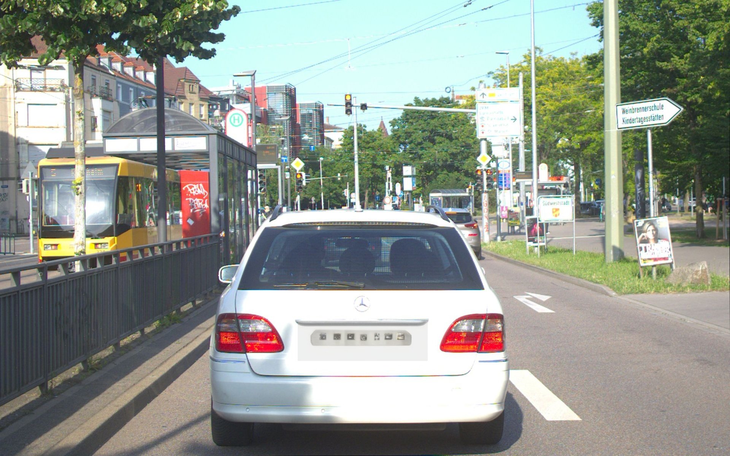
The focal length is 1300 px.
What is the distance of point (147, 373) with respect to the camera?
10800 millimetres

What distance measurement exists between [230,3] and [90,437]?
7.18 meters

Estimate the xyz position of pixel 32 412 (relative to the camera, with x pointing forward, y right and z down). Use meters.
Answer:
(8.74, -2.21, 1.26)

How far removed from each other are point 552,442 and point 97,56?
260 inches

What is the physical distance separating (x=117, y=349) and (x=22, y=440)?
4.18 metres

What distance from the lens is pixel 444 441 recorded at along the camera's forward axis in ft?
23.2

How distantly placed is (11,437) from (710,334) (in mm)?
10019

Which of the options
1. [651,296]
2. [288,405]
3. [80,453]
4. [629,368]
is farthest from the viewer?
[651,296]

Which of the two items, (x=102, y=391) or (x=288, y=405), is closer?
(x=288, y=405)

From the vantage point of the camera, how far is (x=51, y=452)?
287 inches

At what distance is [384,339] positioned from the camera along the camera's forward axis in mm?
7126

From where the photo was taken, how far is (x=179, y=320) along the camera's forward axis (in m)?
15.5

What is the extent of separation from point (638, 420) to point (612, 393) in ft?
4.79

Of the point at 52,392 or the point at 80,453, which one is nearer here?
the point at 80,453

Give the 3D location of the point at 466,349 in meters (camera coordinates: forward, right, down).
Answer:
(7.37, 0.59, 0.71)

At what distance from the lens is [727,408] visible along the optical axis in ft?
31.7

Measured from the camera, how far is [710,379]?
1130 cm

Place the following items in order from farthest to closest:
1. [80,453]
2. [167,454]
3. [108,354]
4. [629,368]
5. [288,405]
[629,368], [108,354], [167,454], [80,453], [288,405]

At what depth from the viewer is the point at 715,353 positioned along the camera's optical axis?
1339cm

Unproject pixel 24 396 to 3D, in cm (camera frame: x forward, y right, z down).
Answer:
(858, -223, 114)

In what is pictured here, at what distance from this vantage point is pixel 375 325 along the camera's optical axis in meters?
6.88

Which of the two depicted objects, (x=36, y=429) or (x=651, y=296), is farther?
(x=651, y=296)

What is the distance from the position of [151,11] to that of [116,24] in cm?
37
